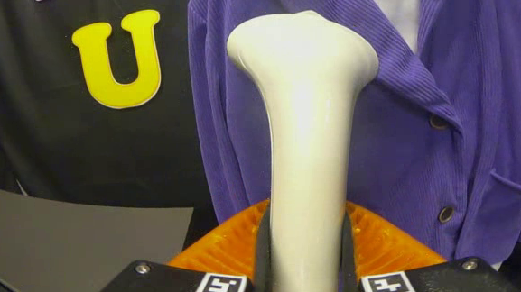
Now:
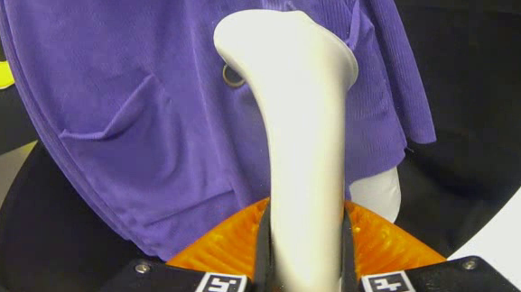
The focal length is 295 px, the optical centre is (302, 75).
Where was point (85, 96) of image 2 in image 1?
hidden
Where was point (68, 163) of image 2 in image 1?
hidden
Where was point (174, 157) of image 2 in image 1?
hidden
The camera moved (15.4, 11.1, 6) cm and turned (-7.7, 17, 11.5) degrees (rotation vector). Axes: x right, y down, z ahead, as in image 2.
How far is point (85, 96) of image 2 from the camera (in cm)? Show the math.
In image 1: hidden, so can't triangulate
Estimated depth: about 20.6 cm
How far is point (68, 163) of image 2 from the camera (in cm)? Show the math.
In image 1: hidden, so can't triangulate
Estimated depth: about 21.5 cm
